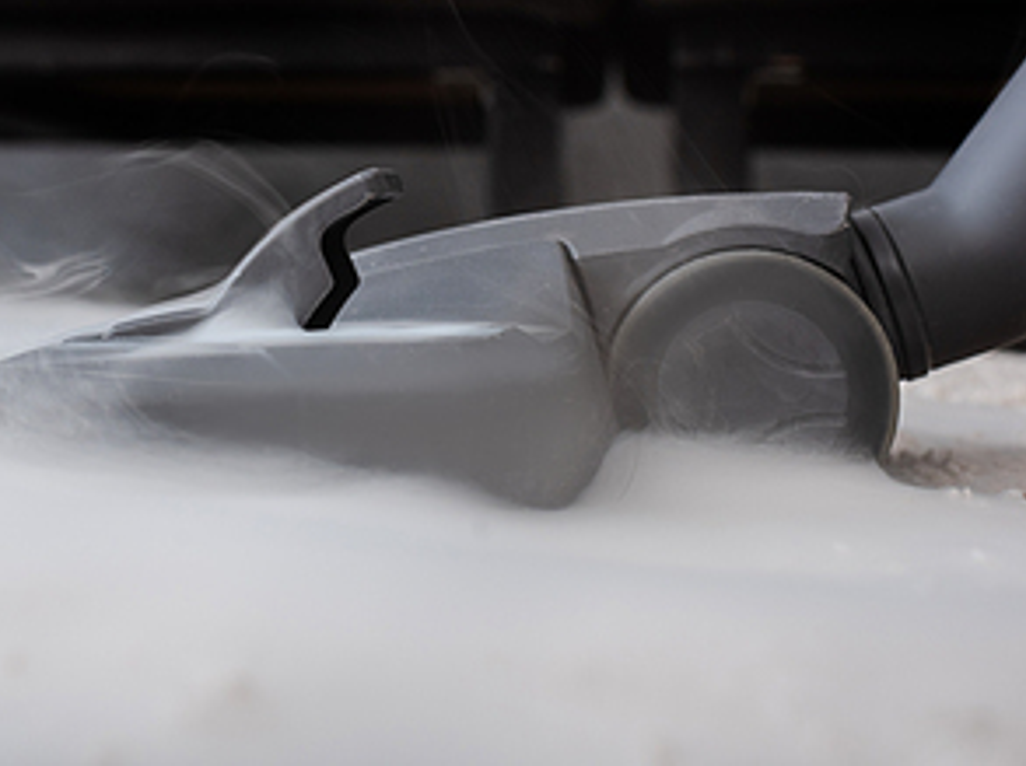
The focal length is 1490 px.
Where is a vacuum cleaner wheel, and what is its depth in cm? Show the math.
Position in the image: (758, 355)
Endpoints: (618, 330), (894, 379)
Size in pixels = sqrt((894 - 618)**2 + (379 - 330)**2) = 280 px
Actual size ~ 7.4 cm
Distance from the camera = focal length * actual size / size in pixels = 1490 * 7.4 / 280 = 39.4 cm
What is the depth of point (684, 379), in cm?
39.5
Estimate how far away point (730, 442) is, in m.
0.394
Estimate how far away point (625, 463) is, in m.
0.390
